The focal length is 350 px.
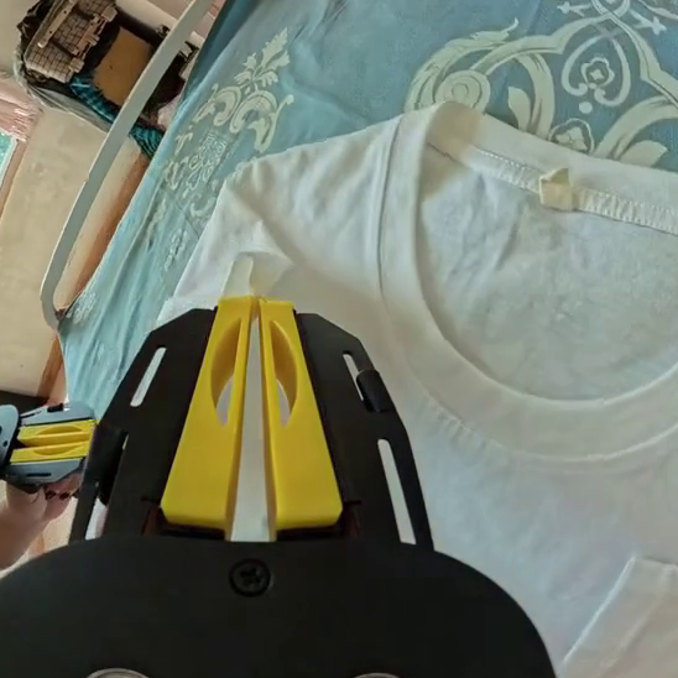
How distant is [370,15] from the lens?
24.5 centimetres

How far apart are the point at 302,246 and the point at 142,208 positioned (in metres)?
0.387

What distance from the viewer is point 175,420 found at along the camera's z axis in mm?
71

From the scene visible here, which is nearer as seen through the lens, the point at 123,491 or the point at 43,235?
the point at 123,491

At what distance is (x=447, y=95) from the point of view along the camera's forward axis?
0.189 metres

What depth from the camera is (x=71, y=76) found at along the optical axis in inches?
40.40

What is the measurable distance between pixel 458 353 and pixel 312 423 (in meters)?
0.106

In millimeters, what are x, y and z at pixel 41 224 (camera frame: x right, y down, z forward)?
(-2158, -841, 1841)

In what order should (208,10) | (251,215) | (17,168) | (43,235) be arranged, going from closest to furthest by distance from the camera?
(251,215) < (208,10) < (17,168) < (43,235)

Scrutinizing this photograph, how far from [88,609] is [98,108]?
2.089 meters

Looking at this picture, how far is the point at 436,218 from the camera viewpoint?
18.3 cm

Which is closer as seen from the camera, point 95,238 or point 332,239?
point 332,239

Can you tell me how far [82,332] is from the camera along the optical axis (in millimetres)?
518

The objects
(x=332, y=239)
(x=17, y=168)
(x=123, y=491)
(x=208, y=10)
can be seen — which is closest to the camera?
(x=123, y=491)

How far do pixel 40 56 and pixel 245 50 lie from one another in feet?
5.013

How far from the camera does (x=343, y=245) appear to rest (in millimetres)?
219

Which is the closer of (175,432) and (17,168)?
(175,432)

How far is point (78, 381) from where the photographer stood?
0.483 metres

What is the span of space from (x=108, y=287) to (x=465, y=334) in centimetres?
54.7

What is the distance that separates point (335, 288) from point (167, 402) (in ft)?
0.503

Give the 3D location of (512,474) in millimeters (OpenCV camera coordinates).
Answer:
(76, 56, 137)

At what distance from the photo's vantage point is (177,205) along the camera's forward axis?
1.287 feet

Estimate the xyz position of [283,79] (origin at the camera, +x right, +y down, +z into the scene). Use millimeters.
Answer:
(-44, -275, 307)
